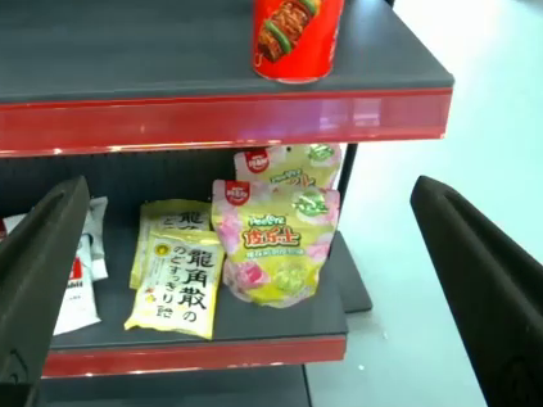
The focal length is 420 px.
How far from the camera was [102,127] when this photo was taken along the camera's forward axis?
30.6 cm

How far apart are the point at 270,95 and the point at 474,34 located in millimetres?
2919

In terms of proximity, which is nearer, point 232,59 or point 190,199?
point 232,59

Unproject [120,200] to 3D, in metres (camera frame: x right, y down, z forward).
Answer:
(-0.291, -0.005, 0.785)

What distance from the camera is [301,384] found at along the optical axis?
1.02 m

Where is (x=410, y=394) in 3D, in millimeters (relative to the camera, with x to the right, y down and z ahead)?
(357, 503, 1168)

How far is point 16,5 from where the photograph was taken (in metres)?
0.44

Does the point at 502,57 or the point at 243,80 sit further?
the point at 502,57

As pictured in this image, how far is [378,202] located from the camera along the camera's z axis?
1683mm

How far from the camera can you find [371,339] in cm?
126.6

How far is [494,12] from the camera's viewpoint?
9.969 ft

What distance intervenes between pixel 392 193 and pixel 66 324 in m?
1.38

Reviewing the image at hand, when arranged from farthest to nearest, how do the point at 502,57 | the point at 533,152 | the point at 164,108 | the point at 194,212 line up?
the point at 502,57
the point at 533,152
the point at 194,212
the point at 164,108

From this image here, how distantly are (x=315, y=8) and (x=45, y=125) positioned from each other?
0.690 feet

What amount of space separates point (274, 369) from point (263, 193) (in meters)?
0.61

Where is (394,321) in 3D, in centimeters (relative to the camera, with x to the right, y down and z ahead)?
(35.7, 35.0, 131.3)

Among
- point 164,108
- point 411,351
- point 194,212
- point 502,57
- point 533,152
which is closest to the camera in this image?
point 164,108

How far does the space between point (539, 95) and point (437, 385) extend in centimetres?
178.9

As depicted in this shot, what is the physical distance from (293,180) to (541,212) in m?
1.47

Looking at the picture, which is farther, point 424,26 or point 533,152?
point 424,26

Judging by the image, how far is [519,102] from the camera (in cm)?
228.7

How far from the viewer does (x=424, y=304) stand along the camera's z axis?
1.36m

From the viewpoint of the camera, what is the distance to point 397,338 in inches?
50.29
